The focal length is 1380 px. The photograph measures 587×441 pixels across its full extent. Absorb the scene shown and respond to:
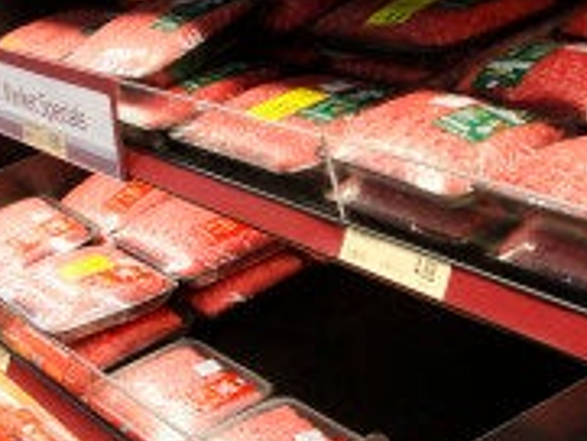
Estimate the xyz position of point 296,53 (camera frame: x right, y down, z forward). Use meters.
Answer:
(0.00, -0.25, 2.04)

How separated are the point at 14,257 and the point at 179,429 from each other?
0.67m

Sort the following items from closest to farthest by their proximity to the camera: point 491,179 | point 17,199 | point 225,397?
point 491,179 < point 225,397 < point 17,199

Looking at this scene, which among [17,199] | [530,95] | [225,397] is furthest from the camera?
[17,199]

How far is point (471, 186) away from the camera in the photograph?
4.20 feet

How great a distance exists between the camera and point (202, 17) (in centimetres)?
204

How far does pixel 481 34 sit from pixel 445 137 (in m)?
0.32

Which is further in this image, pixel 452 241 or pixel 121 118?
pixel 121 118

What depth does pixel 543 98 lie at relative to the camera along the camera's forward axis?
1.56 metres

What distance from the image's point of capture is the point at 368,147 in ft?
4.62

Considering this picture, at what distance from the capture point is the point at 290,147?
4.93 ft

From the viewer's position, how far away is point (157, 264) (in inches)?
82.9

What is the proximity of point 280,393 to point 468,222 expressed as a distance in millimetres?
676

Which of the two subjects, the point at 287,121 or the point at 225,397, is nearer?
the point at 287,121

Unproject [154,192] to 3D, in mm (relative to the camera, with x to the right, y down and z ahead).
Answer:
(-236, -46, 2310)

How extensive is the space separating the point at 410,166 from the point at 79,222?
1.06 m

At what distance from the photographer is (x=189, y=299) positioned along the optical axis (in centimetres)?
211

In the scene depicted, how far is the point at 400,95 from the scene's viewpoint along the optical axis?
1.70 m

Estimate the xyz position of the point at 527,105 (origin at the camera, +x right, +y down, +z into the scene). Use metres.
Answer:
(0.26, -0.13, 1.58)

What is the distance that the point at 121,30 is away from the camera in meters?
2.09

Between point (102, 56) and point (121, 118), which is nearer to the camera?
point (121, 118)

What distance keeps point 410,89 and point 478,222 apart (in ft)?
1.60

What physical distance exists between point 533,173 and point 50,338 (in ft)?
2.73
